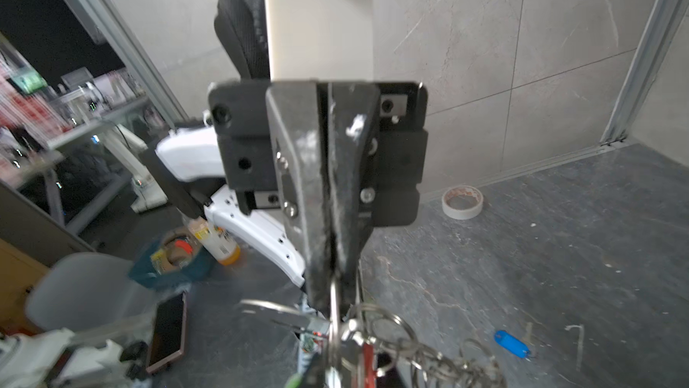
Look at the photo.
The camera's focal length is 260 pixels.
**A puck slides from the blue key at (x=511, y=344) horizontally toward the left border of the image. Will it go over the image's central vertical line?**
Yes

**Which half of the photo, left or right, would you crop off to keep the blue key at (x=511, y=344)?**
Left

